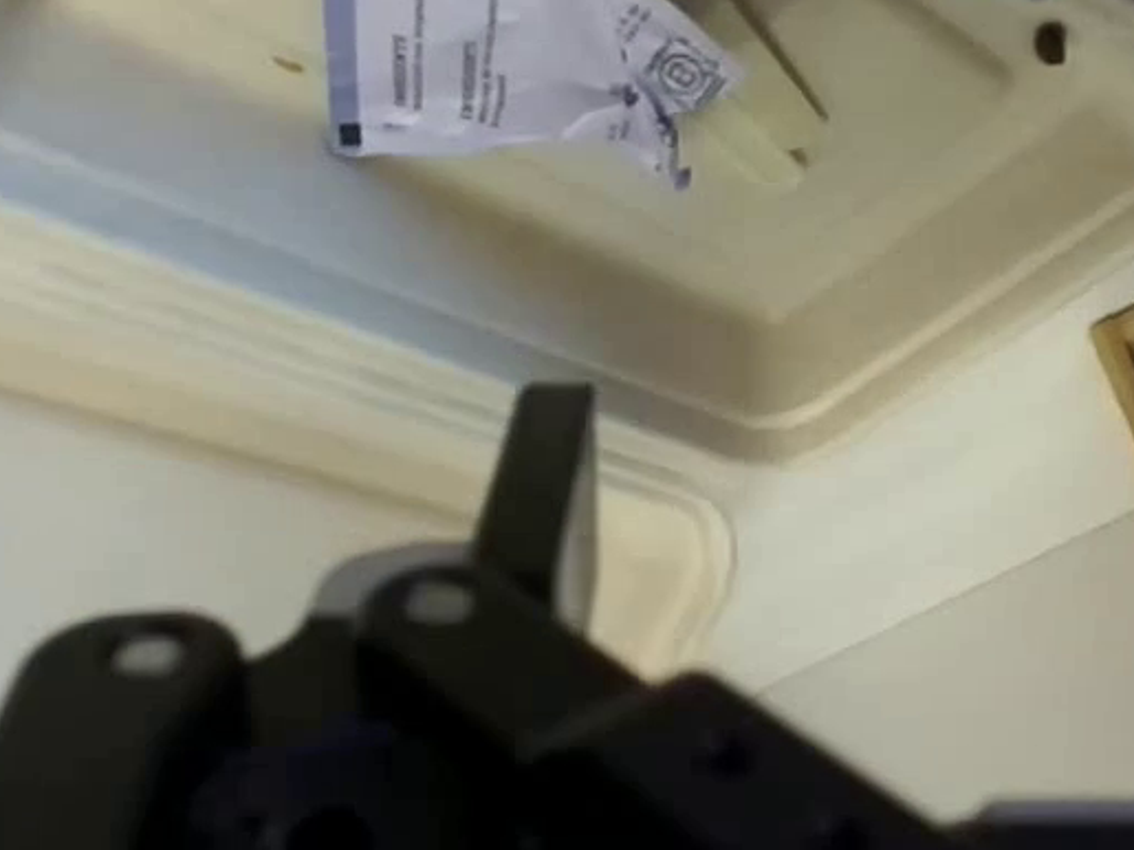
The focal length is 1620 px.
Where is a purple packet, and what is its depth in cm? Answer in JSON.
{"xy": [500, 36], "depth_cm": 27.5}
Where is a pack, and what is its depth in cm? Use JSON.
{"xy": [159, 73], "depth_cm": 27.8}
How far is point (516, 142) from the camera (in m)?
0.296
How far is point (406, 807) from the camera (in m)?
0.114
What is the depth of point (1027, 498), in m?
0.495
